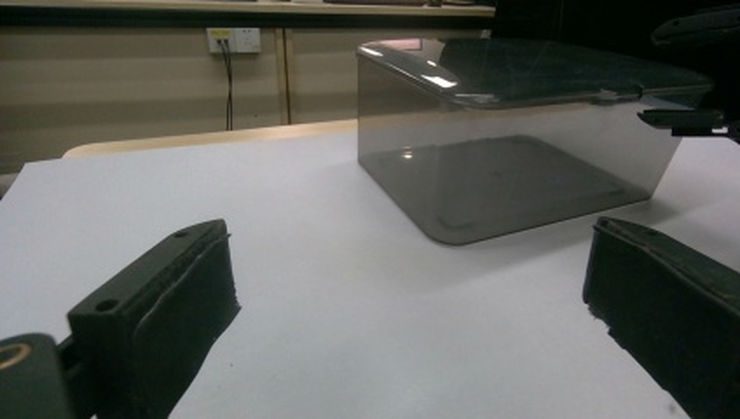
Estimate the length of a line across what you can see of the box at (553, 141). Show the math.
Real size ≈ 25.0 cm
Opposite edges: (358, 141), (678, 141)
Size in the image = 678 - 358 = 320 px
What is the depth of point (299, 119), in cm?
154.1
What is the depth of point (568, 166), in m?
0.251
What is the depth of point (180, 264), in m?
0.070
